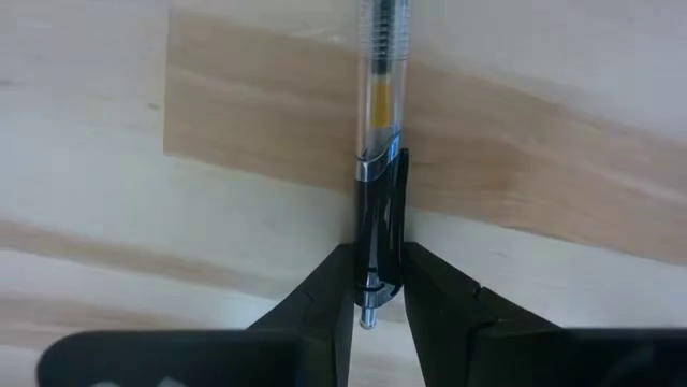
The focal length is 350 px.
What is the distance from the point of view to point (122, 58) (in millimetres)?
88

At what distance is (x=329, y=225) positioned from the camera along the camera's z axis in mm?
107

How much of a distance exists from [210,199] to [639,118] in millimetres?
122

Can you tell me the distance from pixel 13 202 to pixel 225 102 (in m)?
0.075

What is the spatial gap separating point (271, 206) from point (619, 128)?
10.1cm

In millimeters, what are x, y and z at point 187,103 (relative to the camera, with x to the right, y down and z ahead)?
(-42, -24, 93)

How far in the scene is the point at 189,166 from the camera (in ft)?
0.326

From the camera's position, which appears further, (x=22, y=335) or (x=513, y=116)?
(x=22, y=335)

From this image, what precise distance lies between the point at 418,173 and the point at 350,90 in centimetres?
3.0

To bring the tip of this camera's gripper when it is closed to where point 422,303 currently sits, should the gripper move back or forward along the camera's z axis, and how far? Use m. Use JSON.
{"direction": "back", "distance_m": 0.022}

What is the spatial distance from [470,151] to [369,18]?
4.4 cm

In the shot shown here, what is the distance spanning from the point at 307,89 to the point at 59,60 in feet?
0.210

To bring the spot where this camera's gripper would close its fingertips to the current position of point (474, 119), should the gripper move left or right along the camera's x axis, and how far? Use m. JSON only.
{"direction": "right", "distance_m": 0.025}

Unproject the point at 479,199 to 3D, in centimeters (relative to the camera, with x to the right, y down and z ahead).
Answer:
(4.0, 0.1, 10.3)

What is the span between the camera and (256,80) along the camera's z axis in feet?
0.296

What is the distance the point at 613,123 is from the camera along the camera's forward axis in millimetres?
94

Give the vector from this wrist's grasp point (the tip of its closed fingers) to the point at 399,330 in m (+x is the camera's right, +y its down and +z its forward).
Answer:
(0.009, 0.029, 0.014)

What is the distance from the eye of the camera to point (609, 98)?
0.092 meters

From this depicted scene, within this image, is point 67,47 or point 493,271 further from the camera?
point 493,271

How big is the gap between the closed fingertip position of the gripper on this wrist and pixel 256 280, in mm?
41

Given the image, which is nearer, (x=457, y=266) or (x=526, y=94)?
(x=526, y=94)

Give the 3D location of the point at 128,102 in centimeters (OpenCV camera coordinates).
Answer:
(-5.8, -2.5, 9.3)

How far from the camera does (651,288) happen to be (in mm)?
116

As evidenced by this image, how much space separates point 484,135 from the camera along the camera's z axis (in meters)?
0.096

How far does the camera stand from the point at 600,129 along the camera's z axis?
0.095m
